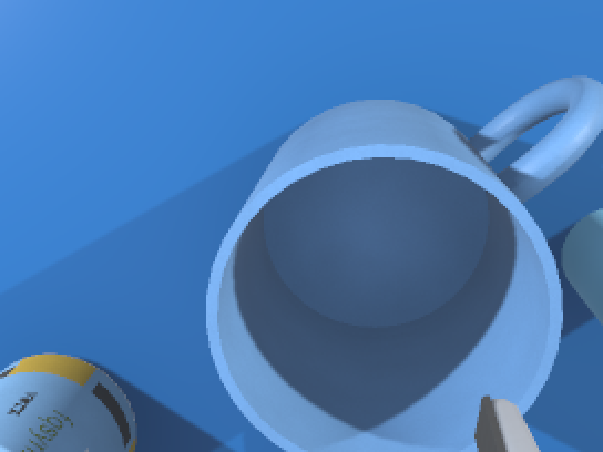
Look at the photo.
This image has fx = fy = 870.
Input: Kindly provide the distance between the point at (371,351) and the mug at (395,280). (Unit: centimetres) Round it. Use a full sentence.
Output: Taking depth into account, the point at (371,351) and the mug at (395,280) are 3 centimetres apart.
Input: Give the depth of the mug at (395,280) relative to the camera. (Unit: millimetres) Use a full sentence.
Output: The camera sees the mug at (395,280) at a depth of 331 millimetres.
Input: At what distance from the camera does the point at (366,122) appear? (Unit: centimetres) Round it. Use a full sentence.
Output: Relative to the camera, the point at (366,122) sits at a depth of 25 centimetres.
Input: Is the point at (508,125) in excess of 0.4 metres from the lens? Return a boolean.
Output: false
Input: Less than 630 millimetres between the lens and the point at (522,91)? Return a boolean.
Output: true
